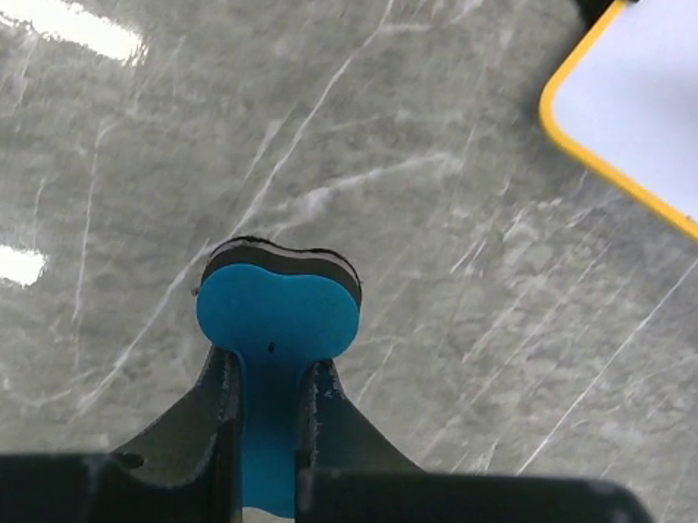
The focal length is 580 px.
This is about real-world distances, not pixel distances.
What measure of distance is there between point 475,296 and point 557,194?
0.269ft

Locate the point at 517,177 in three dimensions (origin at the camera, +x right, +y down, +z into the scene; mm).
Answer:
(101, -51, 358)

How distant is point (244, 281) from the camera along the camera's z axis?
0.401 feet

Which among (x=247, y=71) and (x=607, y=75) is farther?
(x=607, y=75)

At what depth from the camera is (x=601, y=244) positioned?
39.7 cm

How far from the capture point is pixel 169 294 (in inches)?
11.52

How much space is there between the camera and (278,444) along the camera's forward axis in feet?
0.449

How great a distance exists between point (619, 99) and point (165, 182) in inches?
9.36

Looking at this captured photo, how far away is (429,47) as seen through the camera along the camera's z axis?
0.315m

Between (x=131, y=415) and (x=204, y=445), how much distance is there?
0.246 meters

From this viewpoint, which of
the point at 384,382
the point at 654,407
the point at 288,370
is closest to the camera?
the point at 288,370

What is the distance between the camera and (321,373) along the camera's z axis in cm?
12.1

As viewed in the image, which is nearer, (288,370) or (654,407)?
(288,370)

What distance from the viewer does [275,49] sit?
0.284 metres

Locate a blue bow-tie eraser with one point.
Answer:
[275,319]

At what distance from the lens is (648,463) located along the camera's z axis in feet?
1.562

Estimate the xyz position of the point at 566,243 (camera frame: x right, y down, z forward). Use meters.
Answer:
(0.141, -0.012, 0.385)

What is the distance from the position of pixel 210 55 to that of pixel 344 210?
105mm
